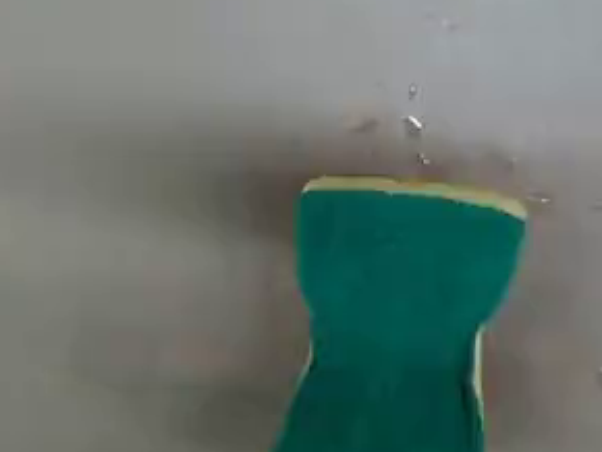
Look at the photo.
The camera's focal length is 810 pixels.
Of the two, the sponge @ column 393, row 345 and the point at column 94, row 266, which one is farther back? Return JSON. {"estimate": "point at column 94, row 266"}
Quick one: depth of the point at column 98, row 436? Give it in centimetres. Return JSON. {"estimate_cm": 29.3}
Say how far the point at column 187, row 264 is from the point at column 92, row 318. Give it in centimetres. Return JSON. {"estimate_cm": 3.9}
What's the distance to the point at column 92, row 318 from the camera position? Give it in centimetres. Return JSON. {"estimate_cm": 28.4}
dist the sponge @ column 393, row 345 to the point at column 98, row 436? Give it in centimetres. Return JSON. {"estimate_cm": 11.8}
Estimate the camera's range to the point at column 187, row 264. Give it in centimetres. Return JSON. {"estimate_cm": 27.6}
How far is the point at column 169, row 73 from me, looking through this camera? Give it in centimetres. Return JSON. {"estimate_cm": 26.4}
